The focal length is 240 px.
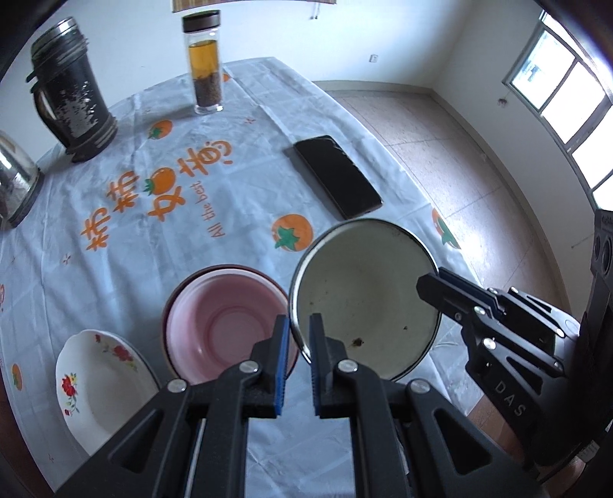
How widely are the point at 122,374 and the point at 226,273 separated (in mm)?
182

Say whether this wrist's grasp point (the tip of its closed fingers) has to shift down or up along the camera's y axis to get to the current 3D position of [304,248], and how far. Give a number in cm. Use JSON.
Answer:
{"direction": "up", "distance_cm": 5.2}

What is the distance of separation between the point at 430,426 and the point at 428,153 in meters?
2.232

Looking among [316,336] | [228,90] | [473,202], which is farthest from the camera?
[473,202]

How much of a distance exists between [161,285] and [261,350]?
221mm

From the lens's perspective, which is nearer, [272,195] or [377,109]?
[272,195]

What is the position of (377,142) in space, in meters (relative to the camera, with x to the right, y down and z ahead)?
(0.152, -0.232, 0.394)

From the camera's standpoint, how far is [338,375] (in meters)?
0.075

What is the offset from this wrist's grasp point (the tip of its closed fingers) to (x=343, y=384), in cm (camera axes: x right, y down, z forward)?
(1.6, 0.8, -5.8)

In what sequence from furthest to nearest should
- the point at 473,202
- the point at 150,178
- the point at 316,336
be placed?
1. the point at 473,202
2. the point at 150,178
3. the point at 316,336

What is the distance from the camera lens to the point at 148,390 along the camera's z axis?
17.7cm

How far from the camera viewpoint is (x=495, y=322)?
9.2 centimetres

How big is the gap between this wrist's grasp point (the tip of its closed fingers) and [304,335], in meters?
0.014

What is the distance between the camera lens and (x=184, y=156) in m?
0.324

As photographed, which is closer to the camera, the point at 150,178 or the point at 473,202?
the point at 150,178

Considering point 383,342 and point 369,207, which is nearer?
point 383,342

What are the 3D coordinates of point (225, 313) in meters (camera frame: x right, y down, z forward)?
(-0.079, 0.056, 0.237)

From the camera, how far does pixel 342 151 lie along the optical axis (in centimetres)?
35.7

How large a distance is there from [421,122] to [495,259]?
5.125 ft

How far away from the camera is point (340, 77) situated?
1.740 metres

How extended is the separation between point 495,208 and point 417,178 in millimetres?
1031

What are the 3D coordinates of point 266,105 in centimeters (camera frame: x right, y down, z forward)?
(-6.7, -32.0, 39.7)

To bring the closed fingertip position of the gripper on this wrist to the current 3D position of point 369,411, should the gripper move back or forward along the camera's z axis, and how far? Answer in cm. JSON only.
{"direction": "back", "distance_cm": 7.4}

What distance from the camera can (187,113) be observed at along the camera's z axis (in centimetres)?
36.8

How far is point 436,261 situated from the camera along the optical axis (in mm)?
318

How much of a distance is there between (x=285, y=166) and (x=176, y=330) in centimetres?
27.3

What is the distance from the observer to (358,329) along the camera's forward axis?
16.2 centimetres
